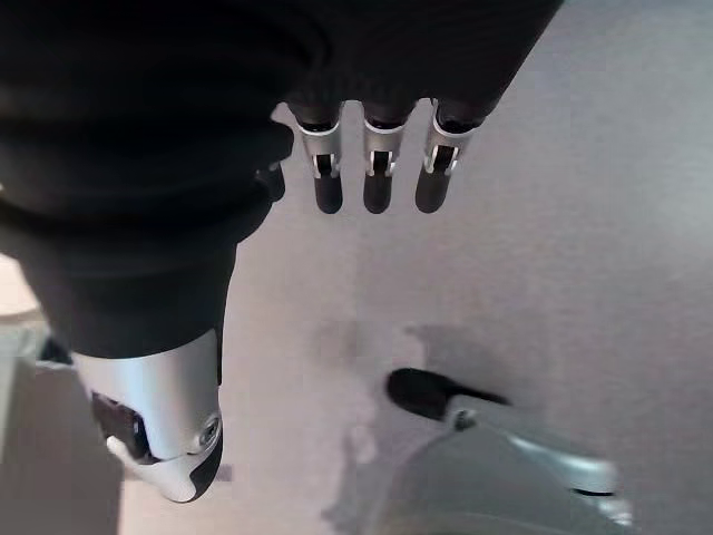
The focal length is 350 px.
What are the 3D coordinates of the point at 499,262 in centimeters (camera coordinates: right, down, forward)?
(28.2, -3.9, 62.0)

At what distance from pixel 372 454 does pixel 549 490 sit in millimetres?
440

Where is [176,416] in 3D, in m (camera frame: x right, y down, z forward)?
(-0.045, 0.036, 0.097)

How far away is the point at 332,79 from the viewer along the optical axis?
7.8 centimetres

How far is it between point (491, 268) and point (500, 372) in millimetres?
179

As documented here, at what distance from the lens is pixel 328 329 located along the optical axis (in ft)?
2.120

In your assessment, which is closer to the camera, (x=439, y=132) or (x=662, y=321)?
(x=439, y=132)

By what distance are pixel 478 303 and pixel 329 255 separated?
0.935 feet

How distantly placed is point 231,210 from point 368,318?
580 mm

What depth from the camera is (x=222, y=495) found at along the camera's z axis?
611 millimetres

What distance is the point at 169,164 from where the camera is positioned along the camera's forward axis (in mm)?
59

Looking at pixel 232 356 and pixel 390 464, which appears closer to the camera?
pixel 390 464

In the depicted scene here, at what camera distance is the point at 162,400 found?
92 millimetres

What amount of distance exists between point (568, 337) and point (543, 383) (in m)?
0.087

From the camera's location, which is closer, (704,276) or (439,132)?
(439,132)

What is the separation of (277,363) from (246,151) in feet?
1.996

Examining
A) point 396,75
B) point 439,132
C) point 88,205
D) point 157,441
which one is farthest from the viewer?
point 439,132

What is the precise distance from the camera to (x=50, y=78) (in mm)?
48

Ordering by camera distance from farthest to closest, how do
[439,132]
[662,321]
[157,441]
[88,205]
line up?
[662,321], [439,132], [157,441], [88,205]

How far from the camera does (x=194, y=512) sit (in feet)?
2.018

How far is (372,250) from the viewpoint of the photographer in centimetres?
67.0

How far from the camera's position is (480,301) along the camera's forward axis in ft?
2.005

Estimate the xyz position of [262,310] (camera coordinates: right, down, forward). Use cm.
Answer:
(-14.9, 4.9, 67.6)
